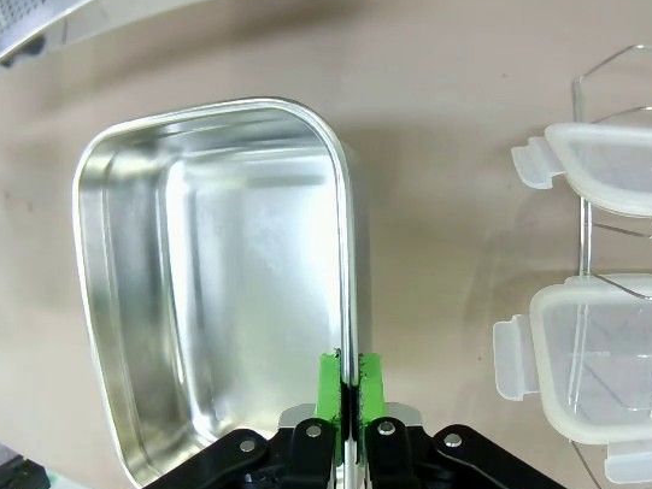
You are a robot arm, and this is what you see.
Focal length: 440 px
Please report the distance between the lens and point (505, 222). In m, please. 0.312 m
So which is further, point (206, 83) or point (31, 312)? point (31, 312)
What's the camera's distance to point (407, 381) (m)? 0.349 m
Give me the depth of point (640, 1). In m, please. 0.252 m
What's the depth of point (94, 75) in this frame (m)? 0.398 m
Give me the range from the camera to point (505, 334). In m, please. 0.251 m
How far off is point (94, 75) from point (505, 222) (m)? 0.423 m
